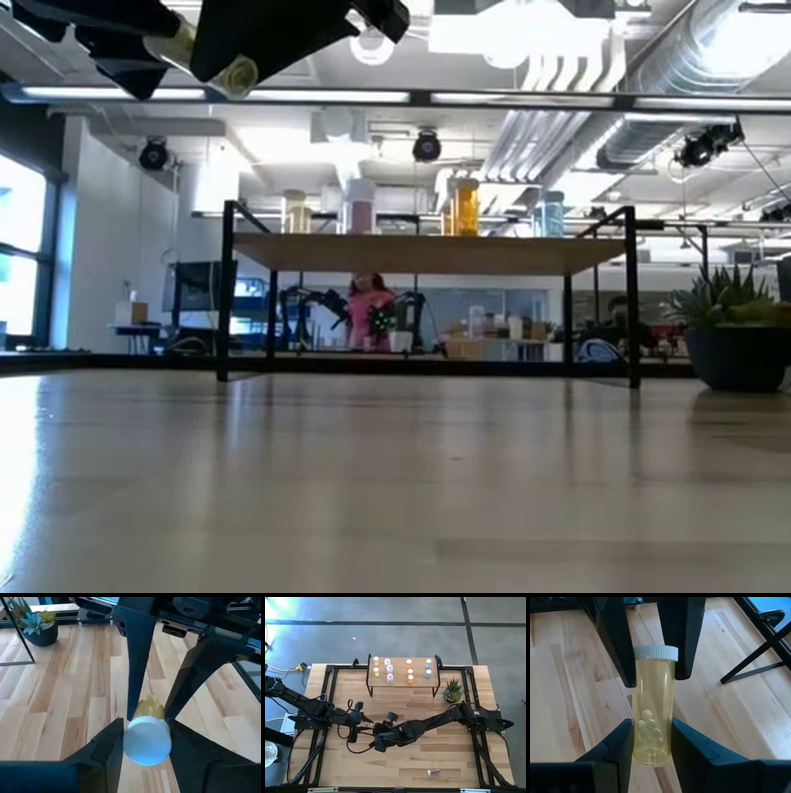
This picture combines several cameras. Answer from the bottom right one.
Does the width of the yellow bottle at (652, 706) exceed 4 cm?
no
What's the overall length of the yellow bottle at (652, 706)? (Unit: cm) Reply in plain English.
6.4 cm, roughly.
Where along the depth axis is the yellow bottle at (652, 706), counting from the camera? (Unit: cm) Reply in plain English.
Estimated at 9.5 cm.
